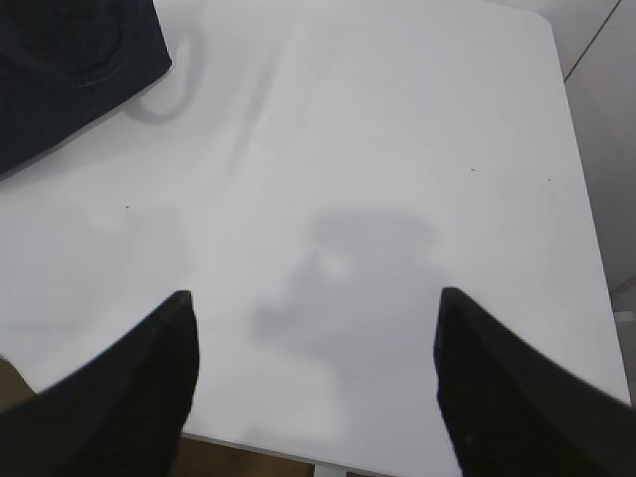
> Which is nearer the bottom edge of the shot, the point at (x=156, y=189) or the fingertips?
The fingertips are closer to the bottom edge than the point at (x=156, y=189).
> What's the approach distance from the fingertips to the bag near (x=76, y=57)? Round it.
About 0.27m along the axis.
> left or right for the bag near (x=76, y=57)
My answer: left.
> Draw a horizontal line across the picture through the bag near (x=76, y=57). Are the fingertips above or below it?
The fingertips appear below the bag near (x=76, y=57) in the picture.
